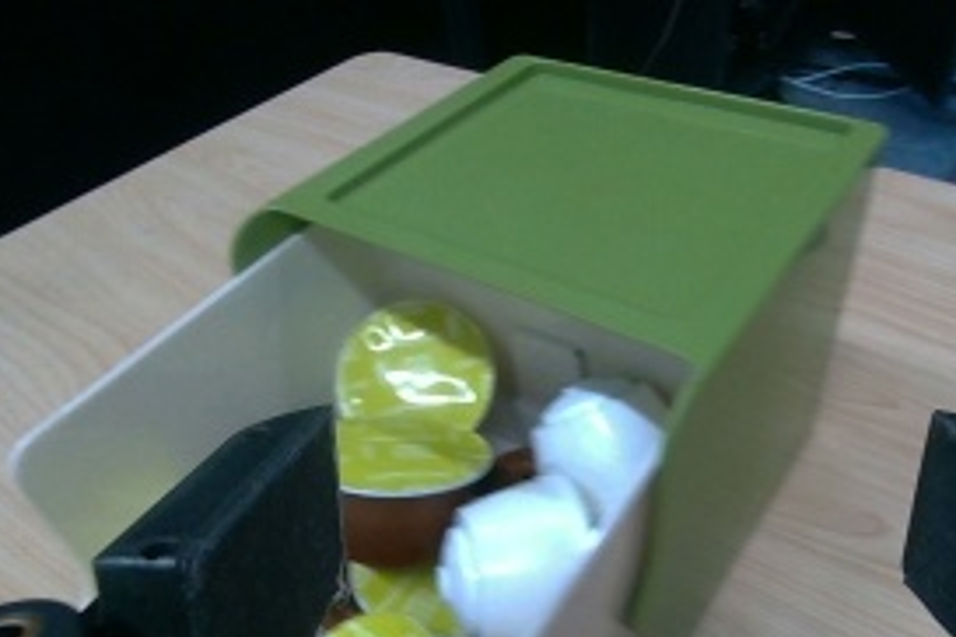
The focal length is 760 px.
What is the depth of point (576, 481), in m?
0.21
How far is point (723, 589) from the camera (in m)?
0.27
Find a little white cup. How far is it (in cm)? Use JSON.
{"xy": [520, 537], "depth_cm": 18.5}
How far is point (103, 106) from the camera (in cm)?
88.0
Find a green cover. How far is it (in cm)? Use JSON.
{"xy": [625, 197], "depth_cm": 21.2}
